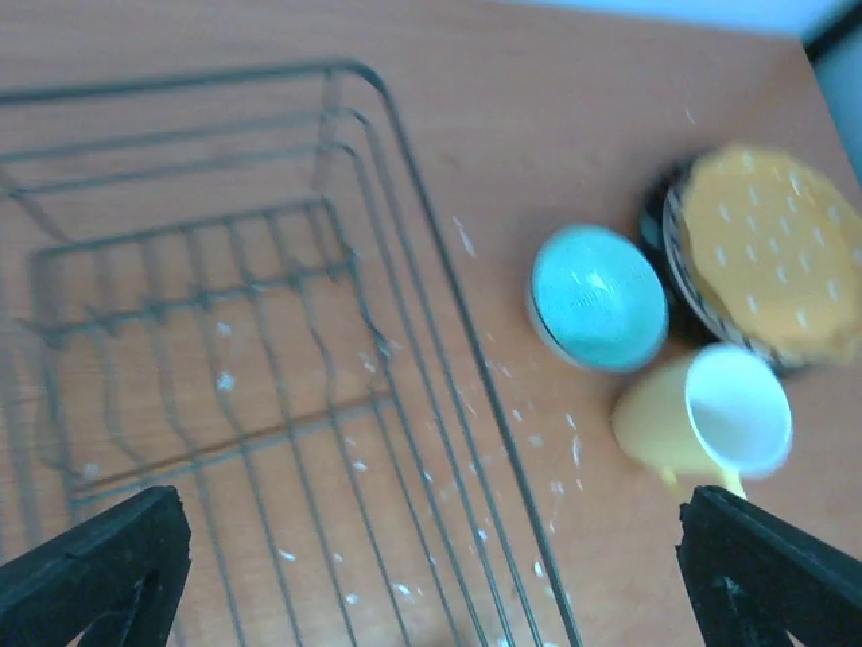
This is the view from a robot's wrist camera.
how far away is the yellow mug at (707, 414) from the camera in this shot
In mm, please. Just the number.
404
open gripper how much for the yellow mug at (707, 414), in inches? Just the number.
4
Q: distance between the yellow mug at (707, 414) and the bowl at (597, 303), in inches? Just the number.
5
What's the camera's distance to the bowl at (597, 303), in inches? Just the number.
17
